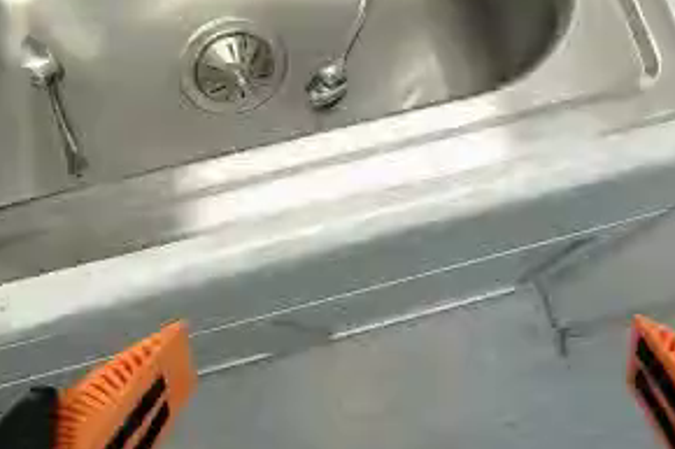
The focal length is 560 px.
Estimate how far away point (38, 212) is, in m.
0.308
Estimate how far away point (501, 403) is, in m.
1.101
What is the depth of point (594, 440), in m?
1.081
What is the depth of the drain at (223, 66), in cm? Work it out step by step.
Actual size ≈ 10.4 cm
Opposite edges: (182, 66), (285, 66)
Apparent size = 285 - 182 = 103 px
Depth = focal length * actual size / apparent size = 560 * 10.4 / 103 = 56.5 cm
